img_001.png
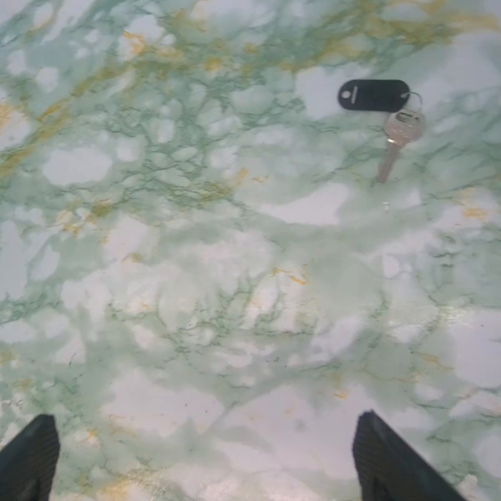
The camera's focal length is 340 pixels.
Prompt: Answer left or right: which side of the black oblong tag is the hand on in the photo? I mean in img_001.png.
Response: left

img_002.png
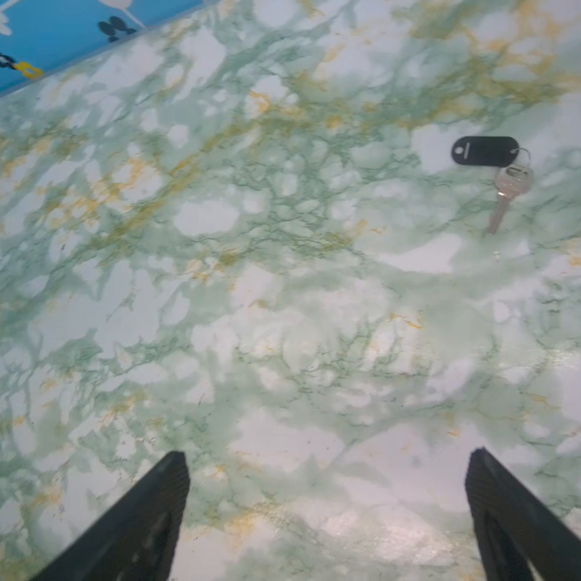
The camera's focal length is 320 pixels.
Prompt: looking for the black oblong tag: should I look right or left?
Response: right

